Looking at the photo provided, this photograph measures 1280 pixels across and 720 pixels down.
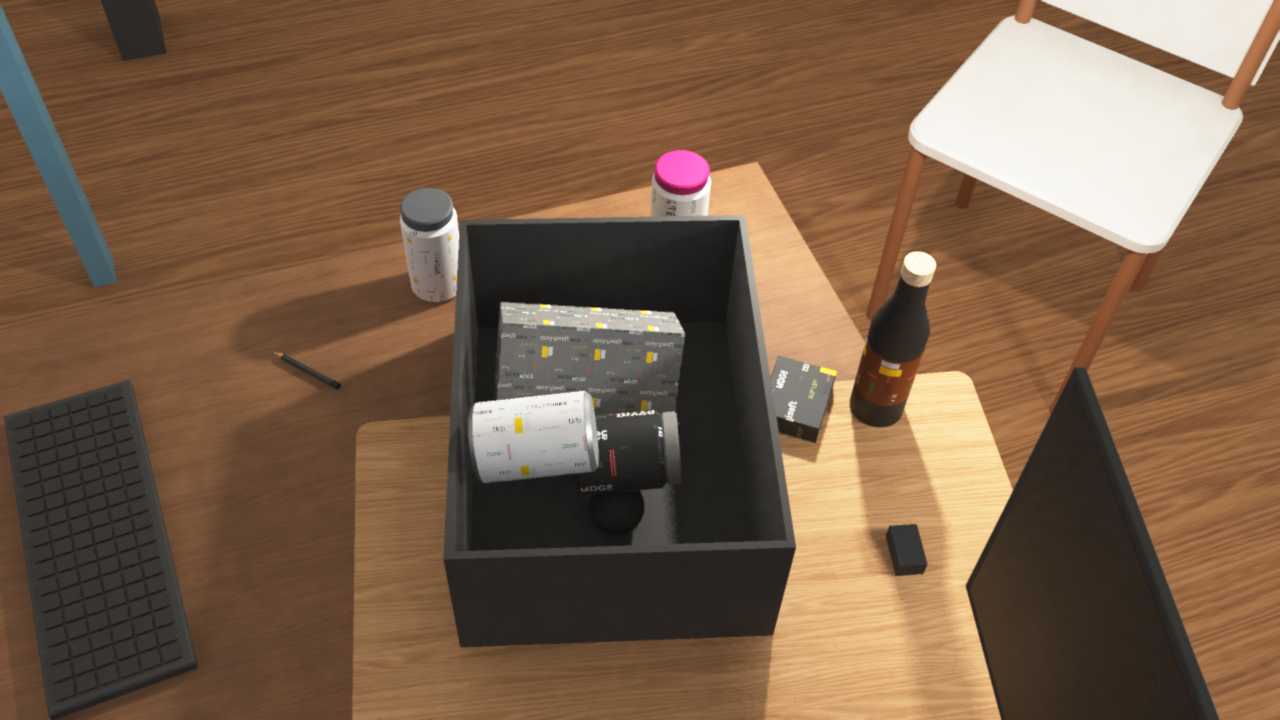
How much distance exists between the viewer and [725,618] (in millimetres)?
1153

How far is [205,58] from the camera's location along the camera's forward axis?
277.6cm

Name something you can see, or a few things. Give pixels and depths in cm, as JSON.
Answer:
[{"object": "box", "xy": [800, 397], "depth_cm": 133.3}, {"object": "bottle", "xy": [894, 347], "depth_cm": 123.8}]

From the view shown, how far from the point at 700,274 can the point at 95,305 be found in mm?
1452

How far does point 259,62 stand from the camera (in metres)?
2.773

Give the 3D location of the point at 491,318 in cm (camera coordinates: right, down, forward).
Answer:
(-16.9, -4.7, 139.9)

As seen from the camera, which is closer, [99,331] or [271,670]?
[271,670]

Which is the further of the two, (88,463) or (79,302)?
(79,302)

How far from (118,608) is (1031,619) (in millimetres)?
825

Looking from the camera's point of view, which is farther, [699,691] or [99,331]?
[99,331]

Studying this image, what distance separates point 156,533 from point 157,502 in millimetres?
37

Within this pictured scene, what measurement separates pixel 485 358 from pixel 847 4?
1932 millimetres

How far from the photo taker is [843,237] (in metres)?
2.490

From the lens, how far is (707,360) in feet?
4.565

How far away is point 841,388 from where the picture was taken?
4.516 ft

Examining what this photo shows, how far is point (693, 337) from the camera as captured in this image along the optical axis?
1.412 metres

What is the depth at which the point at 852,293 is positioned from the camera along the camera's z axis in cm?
239.7

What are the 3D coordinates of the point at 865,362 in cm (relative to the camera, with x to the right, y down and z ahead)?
(23.6, 0.3, 128.8)
